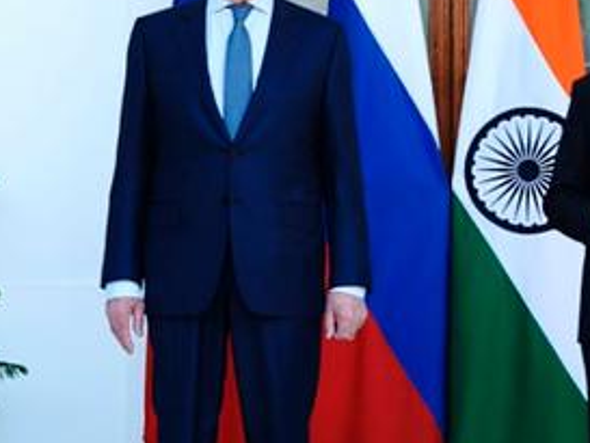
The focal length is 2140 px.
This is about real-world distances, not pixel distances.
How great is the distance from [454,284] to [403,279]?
0.13 m

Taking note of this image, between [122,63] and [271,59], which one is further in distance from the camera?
[122,63]

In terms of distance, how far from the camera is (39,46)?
5589 millimetres

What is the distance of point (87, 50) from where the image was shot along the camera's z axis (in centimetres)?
558

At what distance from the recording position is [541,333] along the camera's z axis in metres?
5.16

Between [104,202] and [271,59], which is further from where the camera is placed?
[104,202]

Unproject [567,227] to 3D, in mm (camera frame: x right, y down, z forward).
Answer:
(555, 13, 4349)

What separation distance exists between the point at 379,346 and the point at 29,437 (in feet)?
3.23

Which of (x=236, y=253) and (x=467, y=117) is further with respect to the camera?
(x=467, y=117)

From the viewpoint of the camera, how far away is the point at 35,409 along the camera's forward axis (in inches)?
218

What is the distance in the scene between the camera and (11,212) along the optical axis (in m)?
5.57

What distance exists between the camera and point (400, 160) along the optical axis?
17.1ft

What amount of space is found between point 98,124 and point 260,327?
1.32 metres

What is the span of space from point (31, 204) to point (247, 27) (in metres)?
1.26

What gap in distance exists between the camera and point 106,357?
5.51 metres

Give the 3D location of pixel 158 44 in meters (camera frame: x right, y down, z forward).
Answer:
(-0.29, -0.37, 4.52)

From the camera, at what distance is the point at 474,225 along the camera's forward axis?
5171 millimetres

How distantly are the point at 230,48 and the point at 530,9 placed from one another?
41.6 inches

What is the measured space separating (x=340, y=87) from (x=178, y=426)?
78cm

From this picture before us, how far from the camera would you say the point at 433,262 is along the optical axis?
5.17 meters

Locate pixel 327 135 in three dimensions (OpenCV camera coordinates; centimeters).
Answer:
(7, -18, 450)
